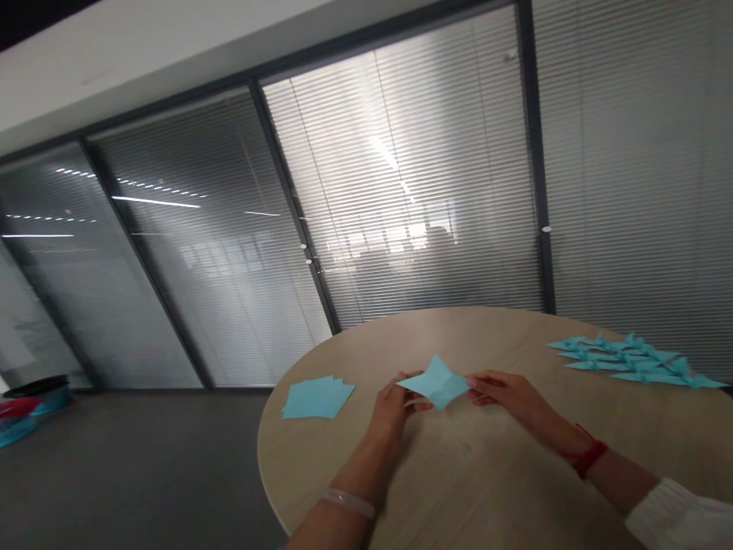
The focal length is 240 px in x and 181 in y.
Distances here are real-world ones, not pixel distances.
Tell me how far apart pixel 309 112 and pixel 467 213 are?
91.4 centimetres

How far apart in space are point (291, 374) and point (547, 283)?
1137mm

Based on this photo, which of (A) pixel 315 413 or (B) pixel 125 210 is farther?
(B) pixel 125 210

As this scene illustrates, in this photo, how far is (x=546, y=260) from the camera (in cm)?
103.2

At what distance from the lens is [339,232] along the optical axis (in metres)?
1.285

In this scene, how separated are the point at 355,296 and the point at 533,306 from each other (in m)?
0.906

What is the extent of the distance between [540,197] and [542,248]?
0.284 m

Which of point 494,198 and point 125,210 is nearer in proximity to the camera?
point 494,198

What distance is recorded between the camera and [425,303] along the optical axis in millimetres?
1294

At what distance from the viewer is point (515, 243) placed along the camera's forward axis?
3.536 feet

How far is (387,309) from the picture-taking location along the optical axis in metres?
1.338

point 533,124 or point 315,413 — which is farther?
point 533,124

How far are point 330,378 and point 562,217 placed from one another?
1.207 meters

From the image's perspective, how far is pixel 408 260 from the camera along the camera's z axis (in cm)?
123.8

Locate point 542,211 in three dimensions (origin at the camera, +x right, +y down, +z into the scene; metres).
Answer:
(0.747, -0.359, 0.984)

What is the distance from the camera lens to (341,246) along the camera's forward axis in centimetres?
129.3

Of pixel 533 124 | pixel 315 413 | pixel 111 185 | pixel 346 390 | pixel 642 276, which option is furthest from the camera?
pixel 111 185

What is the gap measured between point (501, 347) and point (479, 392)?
12.43 inches

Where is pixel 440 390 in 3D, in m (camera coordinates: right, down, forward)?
(0.113, 0.234, 0.364)

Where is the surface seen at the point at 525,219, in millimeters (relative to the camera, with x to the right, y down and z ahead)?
(707, -327, 1038)

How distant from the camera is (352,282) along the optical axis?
1388 mm

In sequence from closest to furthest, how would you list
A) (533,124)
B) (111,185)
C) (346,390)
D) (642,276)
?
1. (346,390)
2. (533,124)
3. (642,276)
4. (111,185)

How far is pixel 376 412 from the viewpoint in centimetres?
34.7
